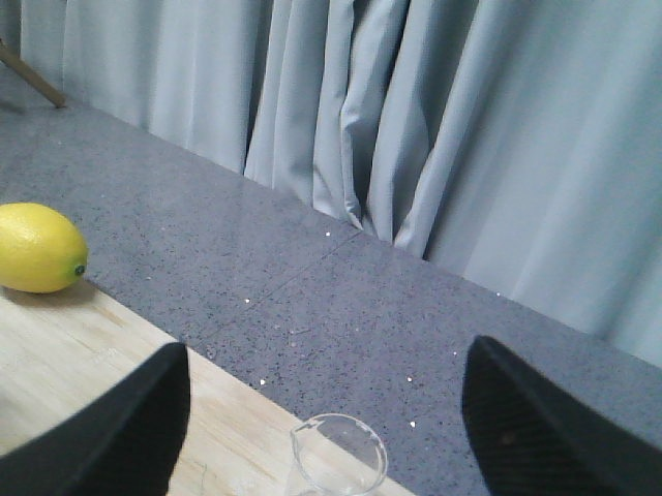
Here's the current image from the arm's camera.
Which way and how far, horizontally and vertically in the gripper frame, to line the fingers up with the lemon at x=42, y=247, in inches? left 8.1 inches, then down 2.5 inches
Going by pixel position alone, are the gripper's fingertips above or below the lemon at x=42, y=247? below
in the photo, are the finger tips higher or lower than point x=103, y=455 higher
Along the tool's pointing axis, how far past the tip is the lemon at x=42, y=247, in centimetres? 24.5 centimetres
